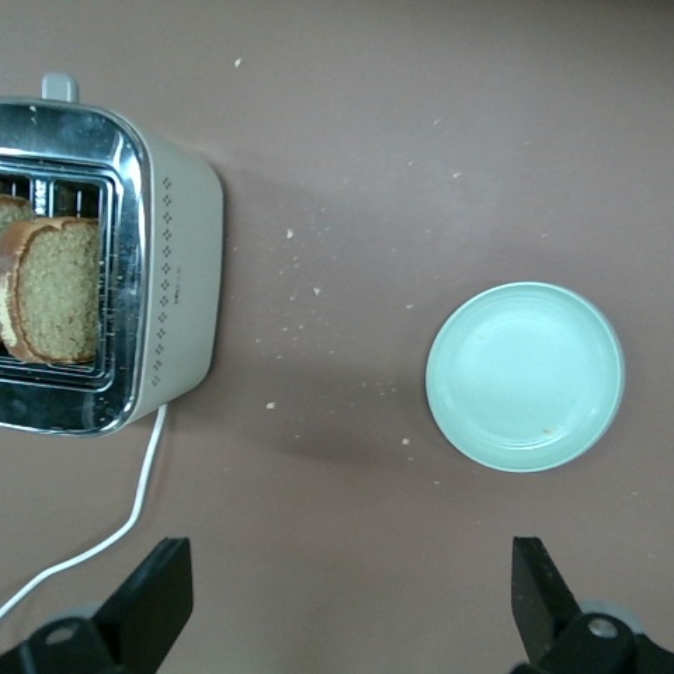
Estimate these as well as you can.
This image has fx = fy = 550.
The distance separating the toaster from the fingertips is 36.0cm.
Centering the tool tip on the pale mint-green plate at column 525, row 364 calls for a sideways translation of 15.4cm to the right.
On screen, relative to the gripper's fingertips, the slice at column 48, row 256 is higher.
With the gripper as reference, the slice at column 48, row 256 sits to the left.
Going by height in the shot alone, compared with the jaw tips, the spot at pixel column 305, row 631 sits lower.
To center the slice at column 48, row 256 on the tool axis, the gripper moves 22.5cm to the left and 10.3cm up.
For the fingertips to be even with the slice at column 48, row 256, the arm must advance 21.8cm.
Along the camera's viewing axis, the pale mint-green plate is 56.9cm out.
